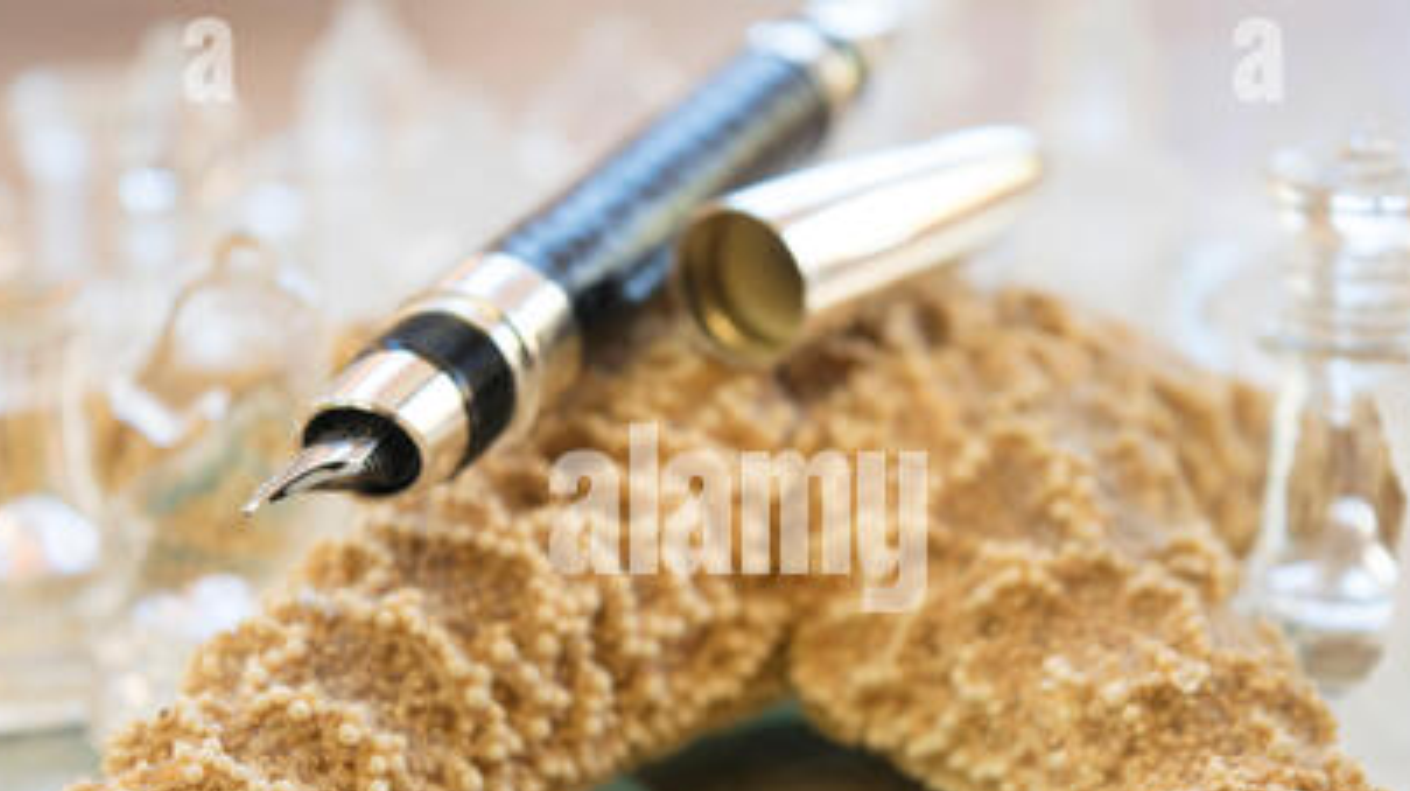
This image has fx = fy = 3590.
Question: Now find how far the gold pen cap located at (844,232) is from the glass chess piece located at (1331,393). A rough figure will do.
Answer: 5 cm

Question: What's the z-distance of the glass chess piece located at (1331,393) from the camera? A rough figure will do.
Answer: 38 cm

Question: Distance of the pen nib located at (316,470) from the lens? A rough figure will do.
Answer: 33 cm

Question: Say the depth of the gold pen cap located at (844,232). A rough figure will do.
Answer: 37 cm

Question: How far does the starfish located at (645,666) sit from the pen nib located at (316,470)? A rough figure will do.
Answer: 4 cm

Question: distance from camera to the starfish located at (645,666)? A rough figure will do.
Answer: 36 cm

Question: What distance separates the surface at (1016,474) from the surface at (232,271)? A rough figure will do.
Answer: 9 cm

